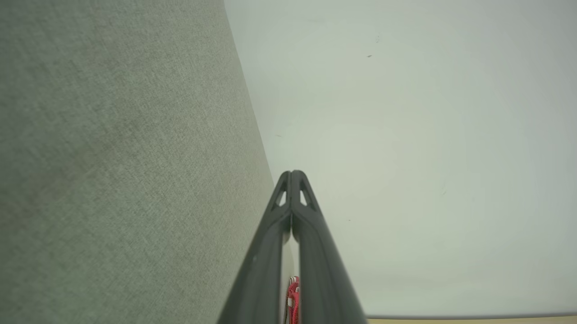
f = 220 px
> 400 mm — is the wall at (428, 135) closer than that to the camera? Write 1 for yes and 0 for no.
0
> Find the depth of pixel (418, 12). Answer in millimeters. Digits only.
440
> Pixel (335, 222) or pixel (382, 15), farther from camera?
pixel (335, 222)
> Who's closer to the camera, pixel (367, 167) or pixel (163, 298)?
pixel (163, 298)
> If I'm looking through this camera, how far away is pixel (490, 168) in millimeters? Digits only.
596
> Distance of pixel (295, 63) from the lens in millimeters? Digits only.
514
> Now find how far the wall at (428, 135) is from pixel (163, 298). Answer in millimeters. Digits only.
659
